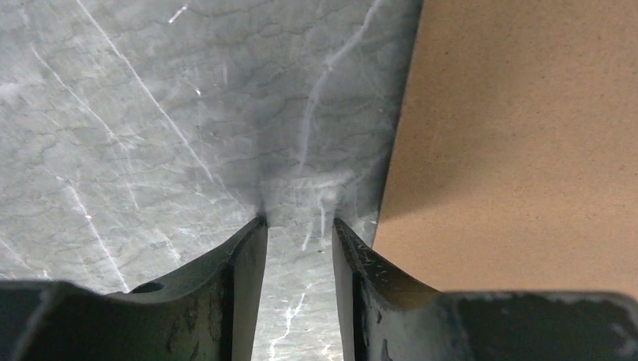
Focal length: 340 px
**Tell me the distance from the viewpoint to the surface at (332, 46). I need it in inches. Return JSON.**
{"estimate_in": 3.5}

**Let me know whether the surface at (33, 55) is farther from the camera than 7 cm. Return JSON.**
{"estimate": true}

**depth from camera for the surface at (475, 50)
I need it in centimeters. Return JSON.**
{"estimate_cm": 8.9}

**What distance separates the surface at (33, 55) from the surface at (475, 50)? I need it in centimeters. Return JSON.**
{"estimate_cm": 12.1}

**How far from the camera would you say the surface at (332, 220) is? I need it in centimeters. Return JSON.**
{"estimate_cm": 14.7}

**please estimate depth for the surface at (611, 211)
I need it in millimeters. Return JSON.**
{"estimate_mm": 140}

